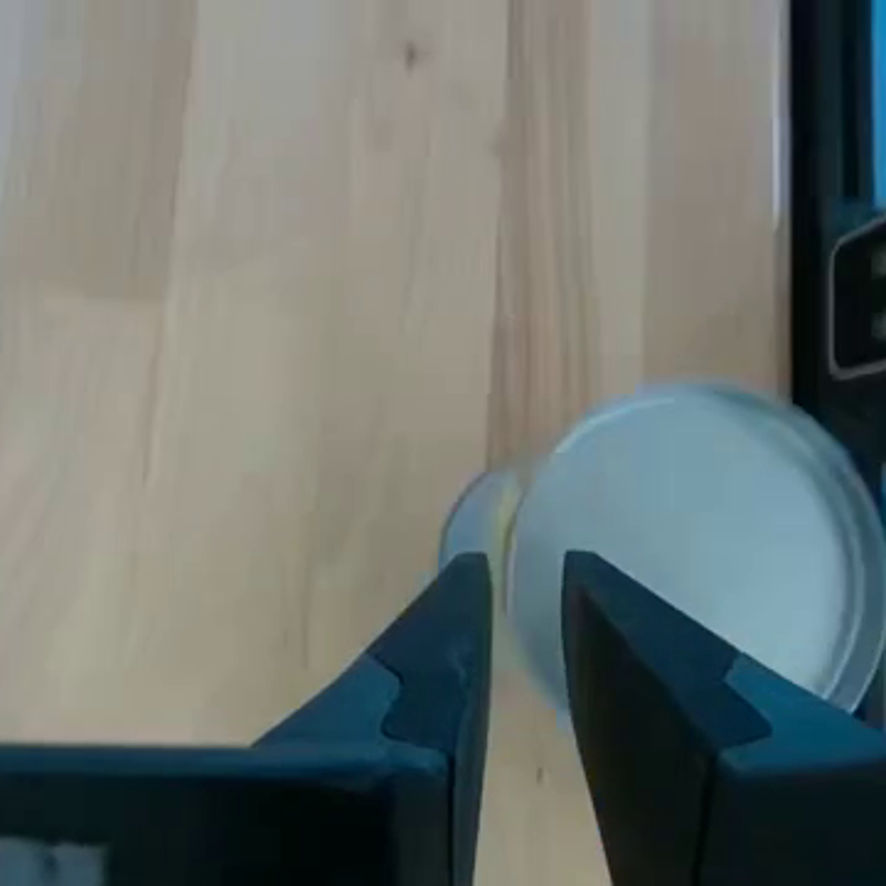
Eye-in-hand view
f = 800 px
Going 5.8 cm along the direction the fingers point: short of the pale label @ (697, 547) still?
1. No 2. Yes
1
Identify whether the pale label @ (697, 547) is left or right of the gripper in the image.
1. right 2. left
1
